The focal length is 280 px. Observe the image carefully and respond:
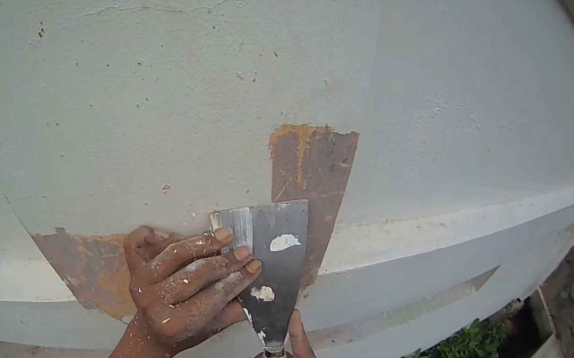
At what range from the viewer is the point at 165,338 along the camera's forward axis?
187mm

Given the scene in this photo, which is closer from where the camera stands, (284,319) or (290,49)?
(290,49)

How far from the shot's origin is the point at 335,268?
295mm

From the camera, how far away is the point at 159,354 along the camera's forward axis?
18.7 cm

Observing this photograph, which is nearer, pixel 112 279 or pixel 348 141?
pixel 348 141

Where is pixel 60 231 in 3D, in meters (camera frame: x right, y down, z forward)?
(-0.178, 0.037, 0.165)

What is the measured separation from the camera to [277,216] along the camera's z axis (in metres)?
0.205

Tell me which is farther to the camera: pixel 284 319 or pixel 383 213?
pixel 383 213

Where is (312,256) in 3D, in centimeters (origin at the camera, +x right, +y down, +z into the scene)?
(2.6, 7.3, 26.1)

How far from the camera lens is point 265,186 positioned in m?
0.195

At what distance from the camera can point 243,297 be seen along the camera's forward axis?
7.83 inches

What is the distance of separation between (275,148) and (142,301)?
0.135 metres

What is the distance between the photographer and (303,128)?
0.175 meters

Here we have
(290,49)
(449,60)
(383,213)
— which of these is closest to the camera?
(290,49)

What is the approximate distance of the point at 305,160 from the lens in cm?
19.0

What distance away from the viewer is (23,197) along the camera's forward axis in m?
0.136

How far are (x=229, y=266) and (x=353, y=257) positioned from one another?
177 mm

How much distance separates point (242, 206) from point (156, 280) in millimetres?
80

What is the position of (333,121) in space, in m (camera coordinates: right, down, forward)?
(0.031, -0.037, 0.178)

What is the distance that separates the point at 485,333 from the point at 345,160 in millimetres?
2502

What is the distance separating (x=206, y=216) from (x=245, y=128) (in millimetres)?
73

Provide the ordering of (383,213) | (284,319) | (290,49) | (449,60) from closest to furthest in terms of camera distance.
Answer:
1. (290,49)
2. (284,319)
3. (449,60)
4. (383,213)

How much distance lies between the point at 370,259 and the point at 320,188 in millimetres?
151
